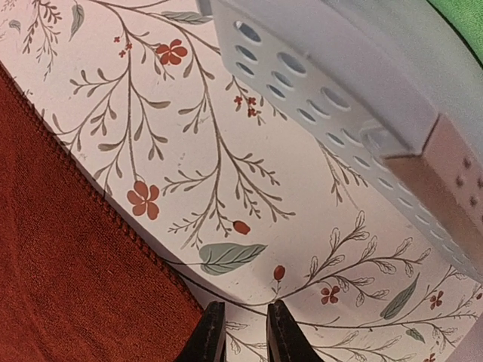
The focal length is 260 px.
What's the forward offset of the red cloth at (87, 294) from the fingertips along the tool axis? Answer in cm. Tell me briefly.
To be level with the red cloth at (87, 294), the gripper must still advance 1.7cm.
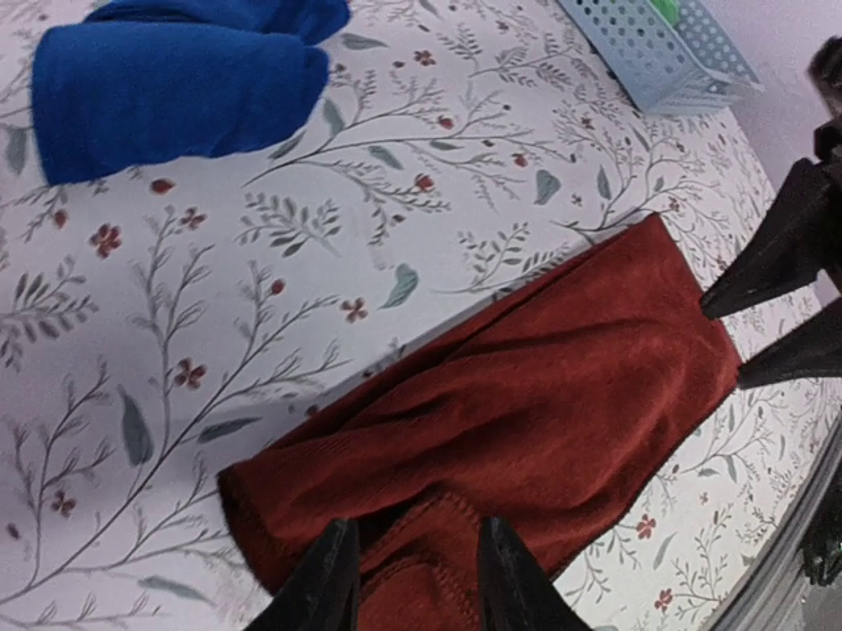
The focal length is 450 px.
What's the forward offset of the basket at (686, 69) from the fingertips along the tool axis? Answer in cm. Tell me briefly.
To be level with the basket at (686, 69), the gripper must still advance 29.3cm.
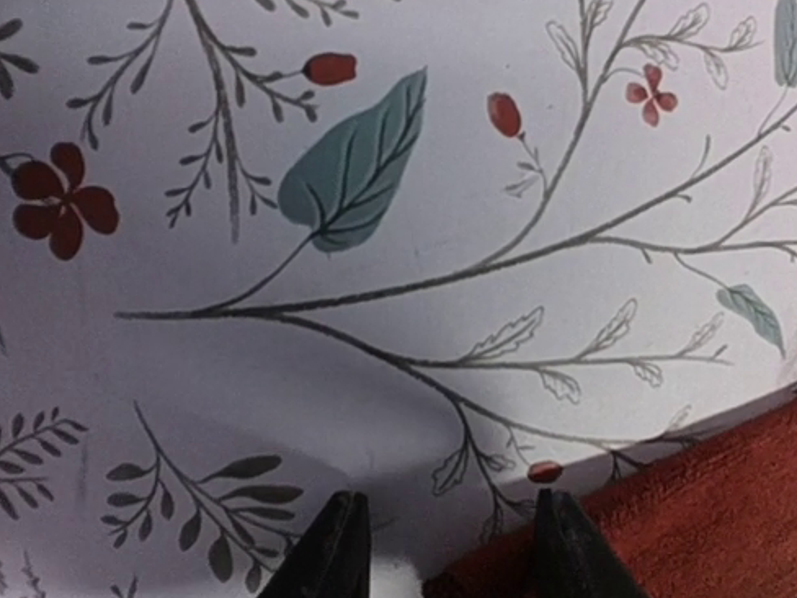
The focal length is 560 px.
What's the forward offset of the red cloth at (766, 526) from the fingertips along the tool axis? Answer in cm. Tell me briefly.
To be level with the red cloth at (766, 526), the gripper must still advance 1.7cm.
